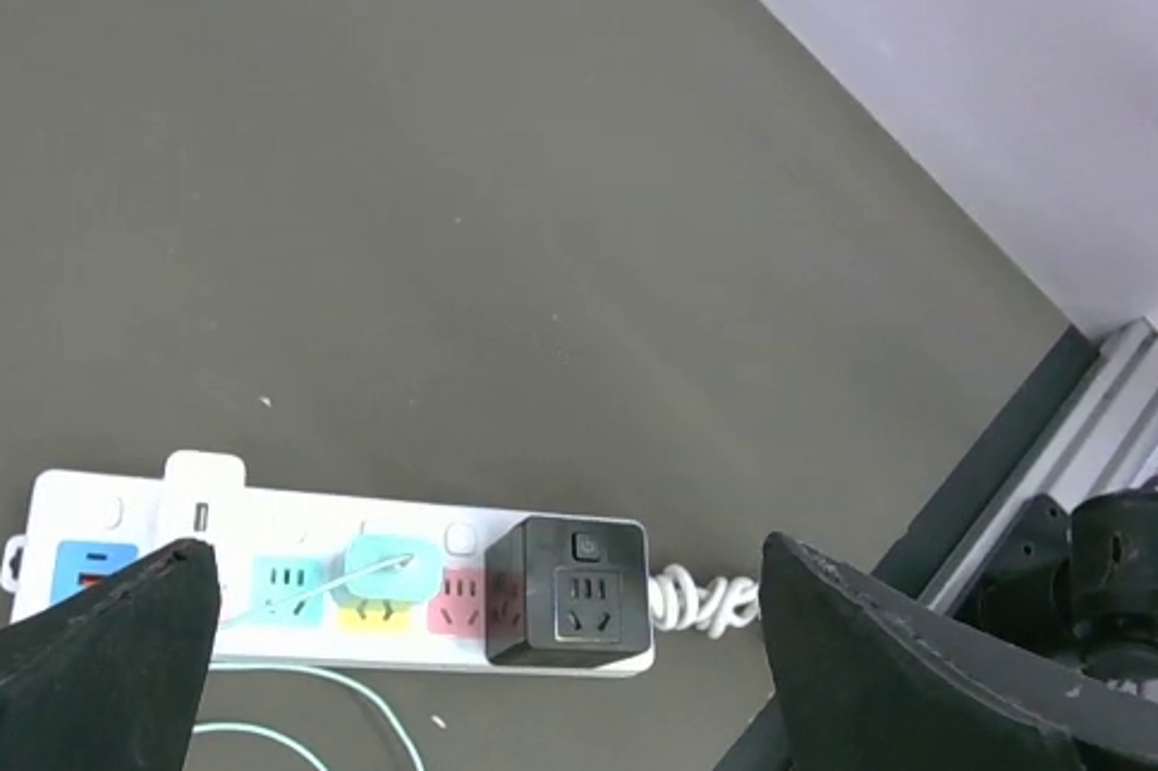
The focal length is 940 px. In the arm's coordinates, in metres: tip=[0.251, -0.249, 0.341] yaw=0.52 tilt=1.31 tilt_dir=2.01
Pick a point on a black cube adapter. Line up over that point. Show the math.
Black cube adapter: pixel (565, 575)
Going straight down, the gripper lands at: (293, 755)
Error right in the image ≈ 0.104 m
Error up in the image ≈ 0.071 m
Image right, in the arm's axes = (cos(yaw), sin(yaw)) = (cos(0.52), sin(0.52)) = (0.868, 0.497)
Image up, in the arm's axes = (-sin(yaw), cos(yaw)) = (-0.497, 0.868)
Move = error right × image right + error up × image up = 0.104 × (0.868, 0.497) + 0.071 × (-0.497, 0.868) = (0.055, 0.113) m
Target = tip + move = (0.251, -0.249) + (0.055, 0.113) = (0.306, -0.136) m
Distance to move = √(0.055² + 0.113²) = 0.126 m
Already lined up (within 0.02 m)? 0.126 ≥ 0.02, so no
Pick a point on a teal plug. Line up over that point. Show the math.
Teal plug: pixel (415, 580)
Going straight down, the gripper lands at: (293, 755)
Error right in the image ≈ 0.045 m
Error up in the image ≈ 0.075 m
Image right, in the arm's axes = (cos(yaw), sin(yaw)) = (cos(0.52), sin(0.52)) = (0.868, 0.497)
Image up, in the arm's axes = (-sin(yaw), cos(yaw)) = (-0.497, 0.868)
Move = error right × image right + error up × image up = 0.045 × (0.868, 0.497) + 0.075 × (-0.497, 0.868) = (0.002, 0.087) m
Target = tip + move = (0.251, -0.249) + (0.002, 0.087) = (0.253, -0.162) m
Distance to move = √(0.002² + 0.087²) = 0.087 m
Already lined up (within 0.02 m)? 0.087 ≥ 0.02, so no
